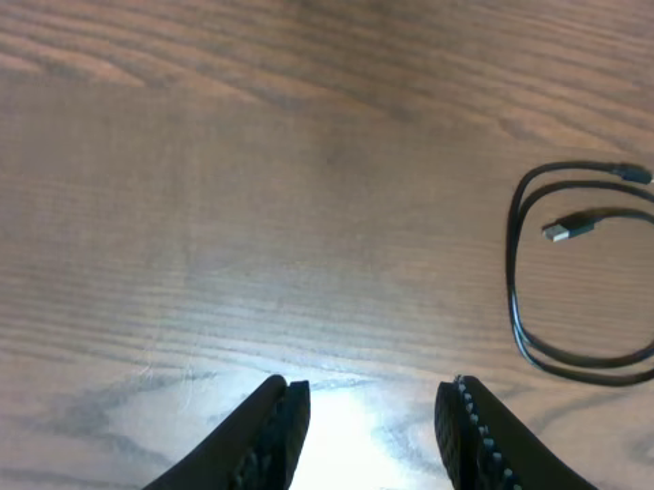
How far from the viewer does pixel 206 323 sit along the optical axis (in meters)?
0.300

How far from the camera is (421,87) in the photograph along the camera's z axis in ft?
0.996

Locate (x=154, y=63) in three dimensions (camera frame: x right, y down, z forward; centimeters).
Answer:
(-11.0, -11.7, 29.7)

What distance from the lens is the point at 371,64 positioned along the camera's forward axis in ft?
0.991

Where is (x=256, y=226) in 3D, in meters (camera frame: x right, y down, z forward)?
(-0.045, -0.012, 0.301)

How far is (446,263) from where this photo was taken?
30.6 centimetres

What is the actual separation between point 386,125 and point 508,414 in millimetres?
256

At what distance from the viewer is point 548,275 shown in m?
0.309

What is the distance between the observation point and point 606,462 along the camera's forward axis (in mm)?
312

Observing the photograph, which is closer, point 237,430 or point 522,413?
point 237,430

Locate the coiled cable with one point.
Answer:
[514, 278]

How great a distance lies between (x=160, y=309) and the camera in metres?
0.299

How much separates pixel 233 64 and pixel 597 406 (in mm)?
358

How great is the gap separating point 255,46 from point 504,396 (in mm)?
299

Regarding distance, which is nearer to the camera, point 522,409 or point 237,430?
point 237,430

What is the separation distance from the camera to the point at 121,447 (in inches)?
11.81

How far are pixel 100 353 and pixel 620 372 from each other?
1.208 feet

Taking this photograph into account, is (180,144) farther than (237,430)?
Yes
